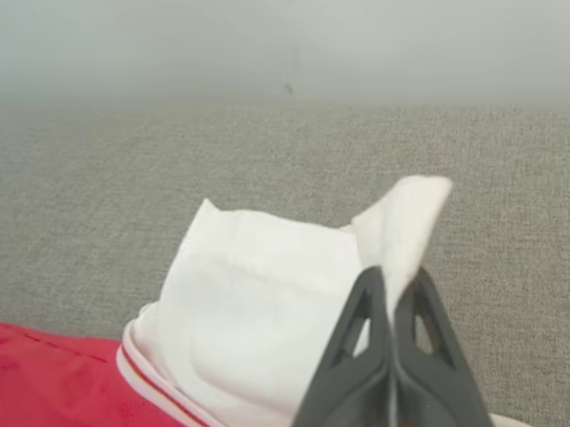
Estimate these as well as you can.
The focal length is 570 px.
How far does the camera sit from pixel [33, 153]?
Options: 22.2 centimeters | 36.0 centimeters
36.0 centimeters
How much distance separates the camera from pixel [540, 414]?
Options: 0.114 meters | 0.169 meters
0.169 meters
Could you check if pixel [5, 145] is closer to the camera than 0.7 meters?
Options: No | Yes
Yes
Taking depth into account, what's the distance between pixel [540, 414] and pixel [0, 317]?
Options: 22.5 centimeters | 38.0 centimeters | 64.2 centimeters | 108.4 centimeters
22.5 centimeters
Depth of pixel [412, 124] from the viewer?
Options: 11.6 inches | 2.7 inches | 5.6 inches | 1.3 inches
11.6 inches
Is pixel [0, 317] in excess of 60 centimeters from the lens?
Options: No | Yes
No
